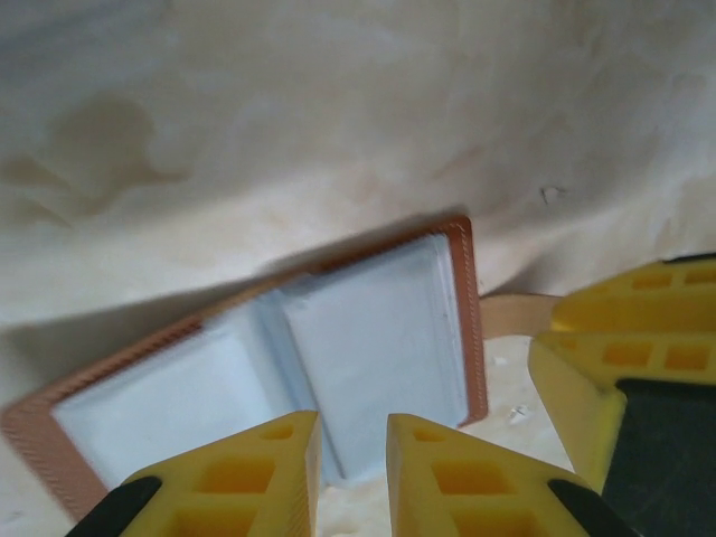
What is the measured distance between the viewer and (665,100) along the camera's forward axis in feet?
0.574

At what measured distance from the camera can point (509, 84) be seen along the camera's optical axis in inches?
5.89

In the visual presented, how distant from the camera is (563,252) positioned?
190 millimetres

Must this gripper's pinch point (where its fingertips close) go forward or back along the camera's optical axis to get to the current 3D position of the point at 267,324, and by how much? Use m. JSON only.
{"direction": "forward", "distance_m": 0.050}

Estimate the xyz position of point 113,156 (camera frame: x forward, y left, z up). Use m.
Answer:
(0.119, 0.065, 0.032)

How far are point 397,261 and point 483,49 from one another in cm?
7.4

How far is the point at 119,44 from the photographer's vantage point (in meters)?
0.109

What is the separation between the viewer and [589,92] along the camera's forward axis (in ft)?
0.530

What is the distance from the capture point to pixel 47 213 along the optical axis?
11.9cm

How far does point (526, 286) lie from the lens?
191mm

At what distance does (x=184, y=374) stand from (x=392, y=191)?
0.090 metres

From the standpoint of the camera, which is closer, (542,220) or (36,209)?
(36,209)

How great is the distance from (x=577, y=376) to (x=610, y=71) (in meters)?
0.122

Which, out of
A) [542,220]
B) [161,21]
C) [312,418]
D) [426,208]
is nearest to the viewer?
[312,418]

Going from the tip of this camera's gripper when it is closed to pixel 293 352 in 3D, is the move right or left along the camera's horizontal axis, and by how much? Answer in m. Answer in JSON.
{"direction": "left", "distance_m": 0.020}

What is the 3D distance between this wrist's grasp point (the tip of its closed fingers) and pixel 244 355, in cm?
6.1

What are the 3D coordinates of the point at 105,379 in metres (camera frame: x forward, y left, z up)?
(0.130, 0.073, -0.032)

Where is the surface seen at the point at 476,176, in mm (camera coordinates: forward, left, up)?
(160, -46, 35)

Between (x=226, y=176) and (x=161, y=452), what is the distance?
3.58 inches

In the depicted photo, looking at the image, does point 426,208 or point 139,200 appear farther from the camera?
point 426,208

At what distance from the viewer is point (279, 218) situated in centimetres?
14.1

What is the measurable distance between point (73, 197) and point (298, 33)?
0.252 ft

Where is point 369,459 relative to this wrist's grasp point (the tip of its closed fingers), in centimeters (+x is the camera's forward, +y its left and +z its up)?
(9.3, -0.7, -4.5)

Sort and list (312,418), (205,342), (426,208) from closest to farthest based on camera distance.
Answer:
(312,418)
(205,342)
(426,208)

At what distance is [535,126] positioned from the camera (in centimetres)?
16.0

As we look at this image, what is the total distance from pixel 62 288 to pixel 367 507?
16.8 centimetres
